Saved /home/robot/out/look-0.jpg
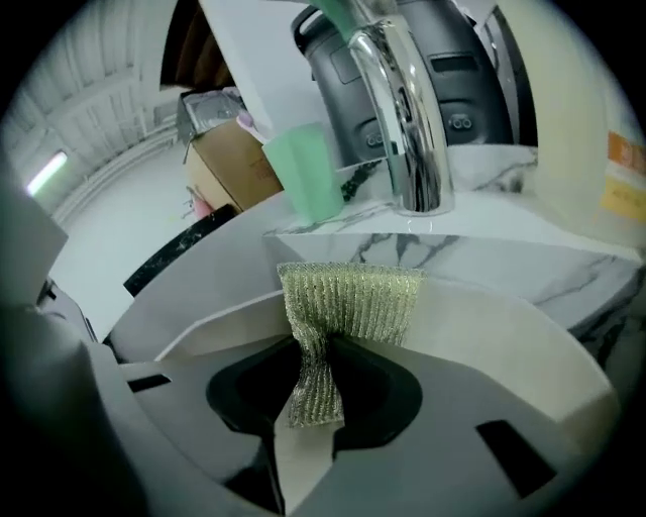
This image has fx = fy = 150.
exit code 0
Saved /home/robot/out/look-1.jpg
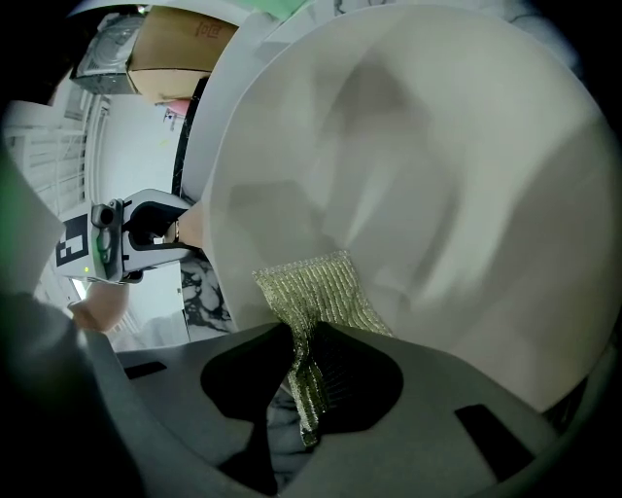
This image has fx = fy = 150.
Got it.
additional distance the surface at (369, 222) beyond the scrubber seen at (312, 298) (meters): 0.026
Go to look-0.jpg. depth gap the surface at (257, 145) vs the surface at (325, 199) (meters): 0.365
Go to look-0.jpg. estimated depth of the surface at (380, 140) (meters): 0.363
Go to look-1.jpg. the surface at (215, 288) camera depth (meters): 0.147
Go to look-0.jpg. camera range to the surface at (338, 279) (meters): 0.110
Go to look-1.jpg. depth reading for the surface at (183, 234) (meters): 0.139
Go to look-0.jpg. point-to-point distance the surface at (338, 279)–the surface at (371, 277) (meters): 0.024
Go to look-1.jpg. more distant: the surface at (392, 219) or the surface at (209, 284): surface at (209, 284)
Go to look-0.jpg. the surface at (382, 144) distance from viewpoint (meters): 0.367
